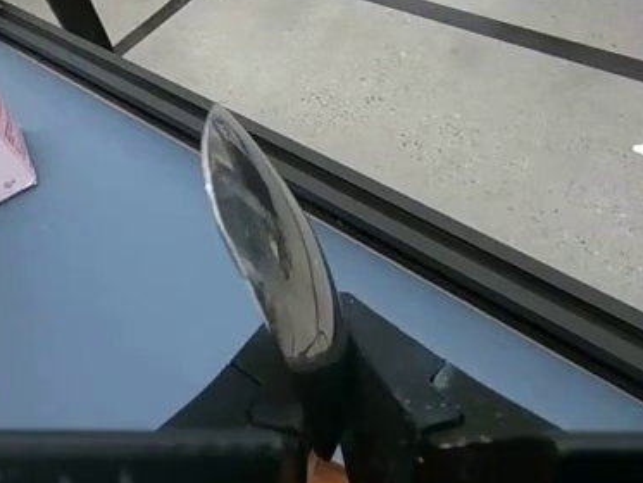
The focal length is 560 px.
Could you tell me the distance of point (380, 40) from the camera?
1589mm

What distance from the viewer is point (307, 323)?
8.0 centimetres

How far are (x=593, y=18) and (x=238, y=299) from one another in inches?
64.42

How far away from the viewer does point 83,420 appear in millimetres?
211

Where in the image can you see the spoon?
(271, 257)

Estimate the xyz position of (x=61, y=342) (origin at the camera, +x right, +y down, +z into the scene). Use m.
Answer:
(-0.112, 0.043, 0.229)

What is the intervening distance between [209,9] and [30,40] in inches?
62.56

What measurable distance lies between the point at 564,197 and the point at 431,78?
1.537 ft

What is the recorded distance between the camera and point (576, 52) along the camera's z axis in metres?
1.479

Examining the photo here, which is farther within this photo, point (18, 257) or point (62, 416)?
point (18, 257)

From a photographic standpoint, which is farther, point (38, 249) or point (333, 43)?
point (333, 43)

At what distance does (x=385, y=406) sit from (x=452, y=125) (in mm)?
1394

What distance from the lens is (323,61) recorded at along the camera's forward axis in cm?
156.7

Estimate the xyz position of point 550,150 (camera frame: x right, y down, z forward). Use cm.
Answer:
(51.7, -20.8, 132.3)

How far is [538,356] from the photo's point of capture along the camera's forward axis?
0.669ft

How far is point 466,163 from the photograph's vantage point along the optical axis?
133.0cm

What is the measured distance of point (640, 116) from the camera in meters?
1.350

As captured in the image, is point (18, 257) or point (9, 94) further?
point (9, 94)
